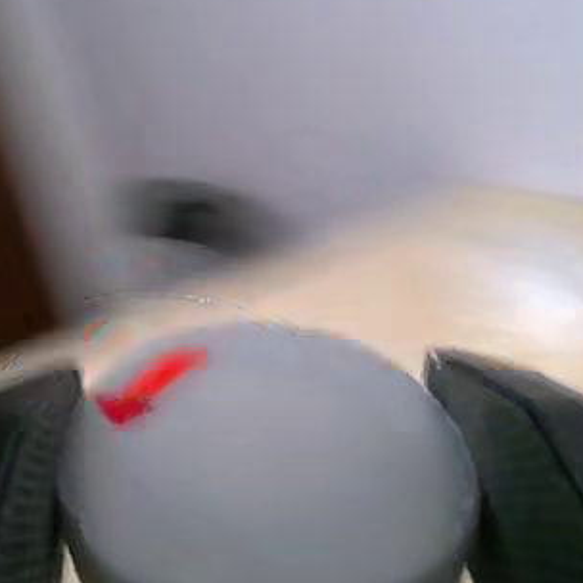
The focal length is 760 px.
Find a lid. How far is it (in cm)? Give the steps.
Pixel: (265, 493)
Edge pixels: (63, 463), (471, 542)
Size in the image = sqrt((471 - 63)^2 + (542 - 463)^2) = 416 px
Physical size ≈ 4.5 cm
Depth = focal length * physical size / size in the image = 760 * 4.5 / 416 = 8.2 cm
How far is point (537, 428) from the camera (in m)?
0.072
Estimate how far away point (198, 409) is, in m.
0.094
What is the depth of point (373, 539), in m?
0.076
